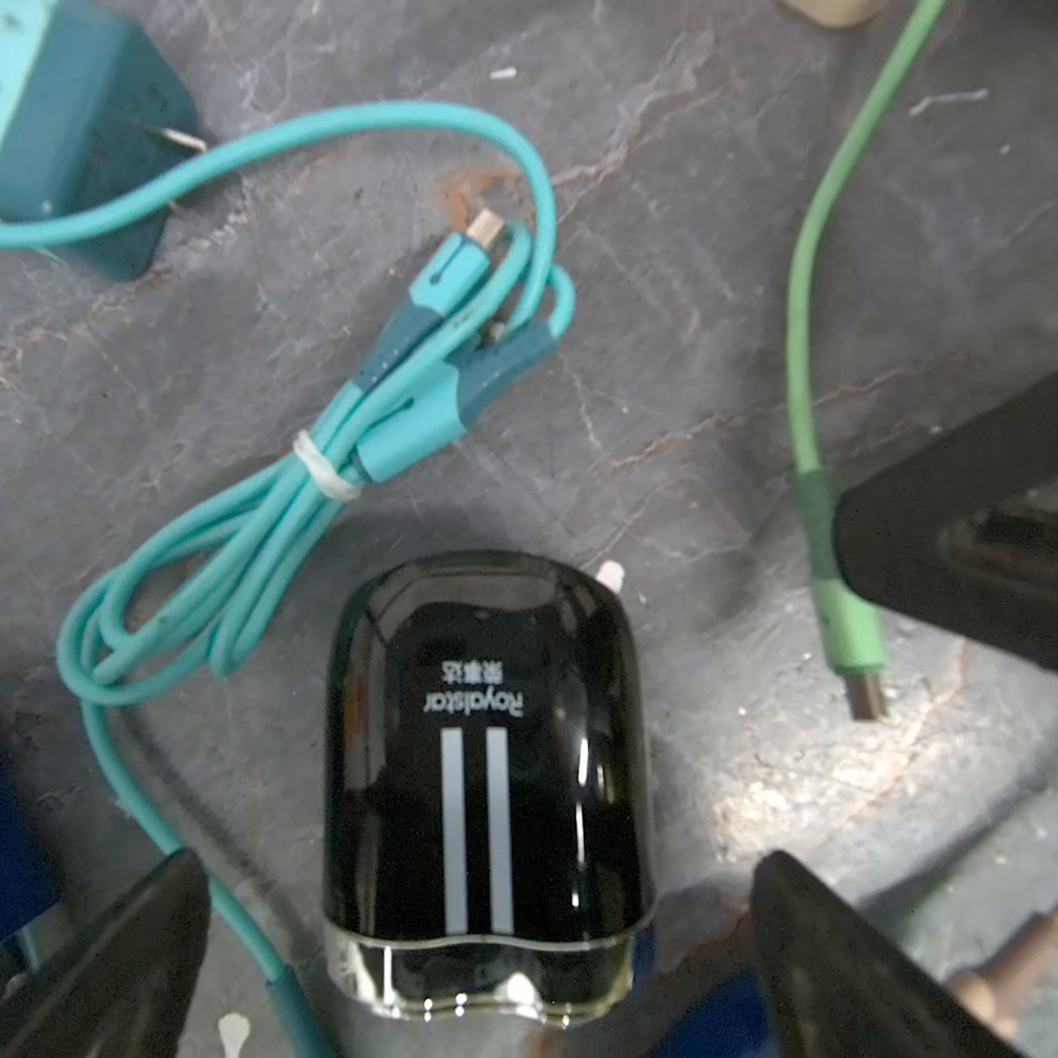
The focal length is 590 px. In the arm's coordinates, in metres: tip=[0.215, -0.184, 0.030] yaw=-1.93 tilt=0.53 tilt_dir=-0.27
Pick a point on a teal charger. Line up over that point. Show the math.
Teal charger: at (20, 100)
Going straight down, the gripper lands at: (481, 870)
Offset right in the picture ≈ -0.083 m
Offset up in the picture ≈ 0.124 m
Picture right, in the arm's axes = (cos(yaw), sin(yaw)) = (cos(-1.93), sin(-1.93)) = (-0.352, -0.936)
Picture up, in the arm's axes = (-sin(yaw), cos(yaw)) = (0.936, -0.352)
Move = offset right × picture right + offset up × picture up = -0.083 × (-0.352, -0.936) + 0.124 × (0.936, -0.352) = (0.145, 0.034) m
Goal = tip + move = (0.215, -0.184) + (0.145, 0.034) = (0.360, -0.150) m
Length of the move = √(0.145² + 0.034²) = 0.149 m
Lined up to begin with (within 0.02 m)? 0.149 ≥ 0.02, so no
